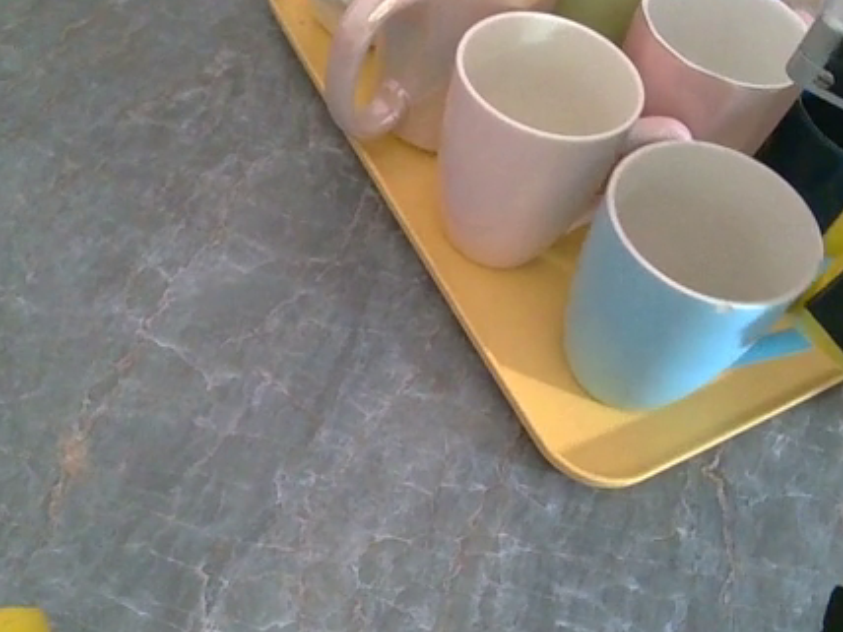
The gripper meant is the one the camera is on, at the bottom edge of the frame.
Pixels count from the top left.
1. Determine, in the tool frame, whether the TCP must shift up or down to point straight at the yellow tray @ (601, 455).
You'd move down.
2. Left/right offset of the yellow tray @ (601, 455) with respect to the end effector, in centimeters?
My estimate is 7.5 centimeters right.
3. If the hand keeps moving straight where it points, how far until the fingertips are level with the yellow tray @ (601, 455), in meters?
Approximately 0.221 meters.
